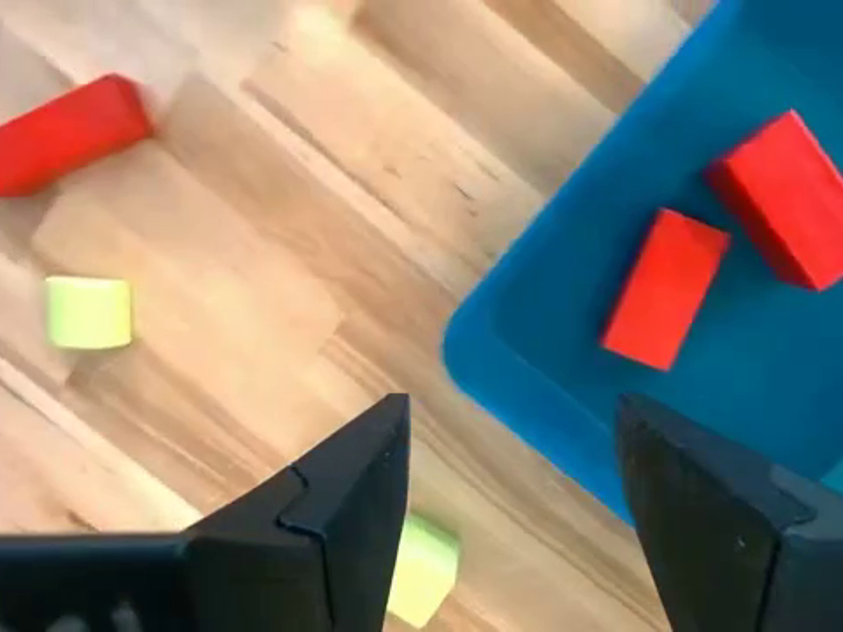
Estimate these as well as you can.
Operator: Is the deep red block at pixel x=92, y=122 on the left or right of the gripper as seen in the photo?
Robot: Easy: left.
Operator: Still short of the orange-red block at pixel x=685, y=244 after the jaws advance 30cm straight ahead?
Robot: nope
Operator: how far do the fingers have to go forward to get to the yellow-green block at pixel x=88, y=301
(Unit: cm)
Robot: Close to 14.1cm.
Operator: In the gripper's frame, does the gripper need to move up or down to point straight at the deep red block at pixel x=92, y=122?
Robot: In the end effector's frame, the vertical direction toward the deep red block at pixel x=92, y=122 is up.
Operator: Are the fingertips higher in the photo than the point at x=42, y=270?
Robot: Nope.
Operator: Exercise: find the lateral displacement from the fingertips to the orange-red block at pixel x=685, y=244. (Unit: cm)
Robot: My estimate is 7.7cm to the right.
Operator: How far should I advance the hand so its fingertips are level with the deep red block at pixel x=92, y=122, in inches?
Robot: The deep red block at pixel x=92, y=122: 6.1in.
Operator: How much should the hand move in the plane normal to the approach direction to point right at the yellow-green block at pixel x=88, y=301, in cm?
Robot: The gripper should go 17.8cm to the left and 2.5cm down.
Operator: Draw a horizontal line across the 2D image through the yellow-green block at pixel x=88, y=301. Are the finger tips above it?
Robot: Nope.
